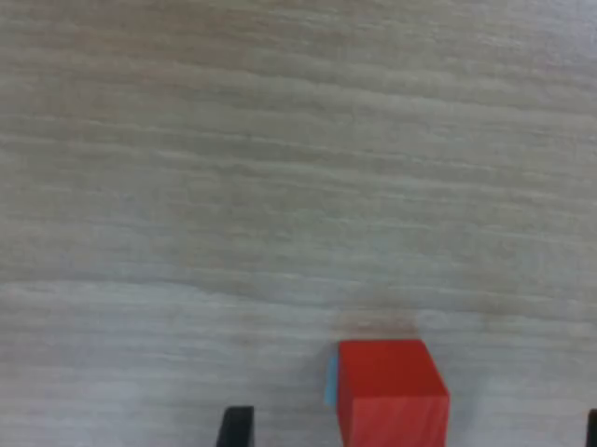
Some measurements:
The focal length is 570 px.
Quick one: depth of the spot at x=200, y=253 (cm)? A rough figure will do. about 16 centimeters
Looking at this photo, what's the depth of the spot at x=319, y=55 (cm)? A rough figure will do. about 14 centimeters
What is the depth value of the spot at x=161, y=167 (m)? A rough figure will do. about 0.15 meters
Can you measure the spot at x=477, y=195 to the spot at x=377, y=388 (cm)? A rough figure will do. about 6 centimeters
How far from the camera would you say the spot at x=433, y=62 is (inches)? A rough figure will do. about 5 inches
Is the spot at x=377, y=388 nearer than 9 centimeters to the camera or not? no
